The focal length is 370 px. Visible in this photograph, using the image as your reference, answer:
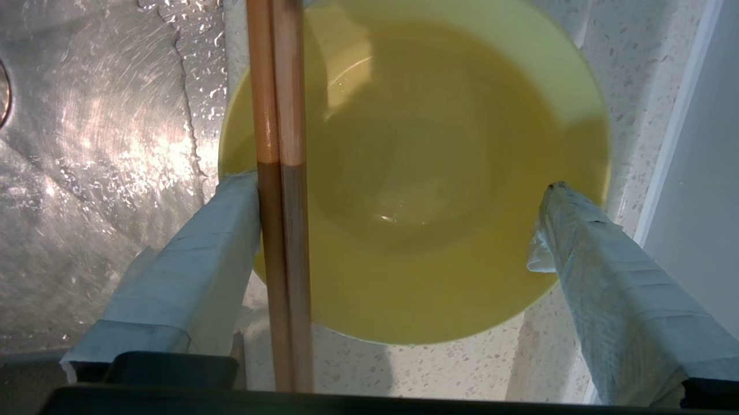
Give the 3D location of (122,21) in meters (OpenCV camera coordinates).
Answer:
(-0.225, -0.171, 0.332)

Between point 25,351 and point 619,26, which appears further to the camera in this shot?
point 25,351

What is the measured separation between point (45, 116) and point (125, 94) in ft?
0.24

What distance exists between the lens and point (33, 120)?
13.39 inches

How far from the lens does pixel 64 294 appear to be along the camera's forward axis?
1.293ft

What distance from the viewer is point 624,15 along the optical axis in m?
0.16

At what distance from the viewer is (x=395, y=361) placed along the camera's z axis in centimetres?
22.1

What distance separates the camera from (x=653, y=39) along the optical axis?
15.5 cm

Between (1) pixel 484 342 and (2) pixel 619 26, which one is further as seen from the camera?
(1) pixel 484 342

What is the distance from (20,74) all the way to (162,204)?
0.526ft

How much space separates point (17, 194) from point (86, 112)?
0.11 meters

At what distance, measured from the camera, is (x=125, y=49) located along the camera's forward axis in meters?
0.34

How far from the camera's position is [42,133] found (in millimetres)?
345

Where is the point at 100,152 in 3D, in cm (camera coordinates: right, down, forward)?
(-26.5, -5.6, 36.1)

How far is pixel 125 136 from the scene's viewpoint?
36.0 cm

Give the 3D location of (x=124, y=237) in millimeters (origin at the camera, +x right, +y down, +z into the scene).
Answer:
(-263, 30, 395)

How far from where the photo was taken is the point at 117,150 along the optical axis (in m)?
0.36

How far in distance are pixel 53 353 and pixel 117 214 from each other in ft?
0.52

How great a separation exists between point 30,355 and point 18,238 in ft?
0.39

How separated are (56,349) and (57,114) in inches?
9.52

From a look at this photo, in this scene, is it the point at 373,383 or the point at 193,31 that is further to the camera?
the point at 193,31

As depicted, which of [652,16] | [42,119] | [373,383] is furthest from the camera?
[42,119]

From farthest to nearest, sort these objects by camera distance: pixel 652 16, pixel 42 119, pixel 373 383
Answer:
pixel 42 119, pixel 373 383, pixel 652 16
